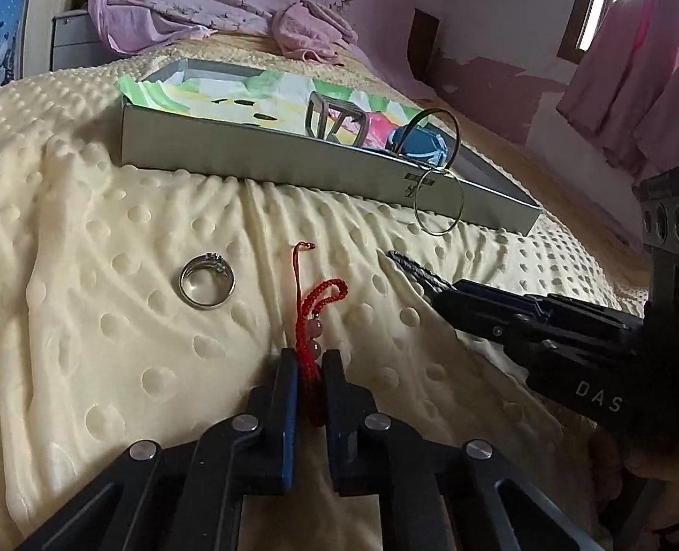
[request] Depth of the surface at <209, 153> from the viewer (millimetres)? Format: JSON
[reply] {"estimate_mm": 157}
[request] Depth of the surface at <425, 145> from the viewer (millimetres)? Format: JSON
[reply] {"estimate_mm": 270}
[request] Depth of the surface at <74, 294> from the viewer (millimetres)? Format: JSON
[reply] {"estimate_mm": 82}
[request] Depth of the surface at <321, 216> from the viewer (millimetres)? Format: JSON
[reply] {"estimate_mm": 173}
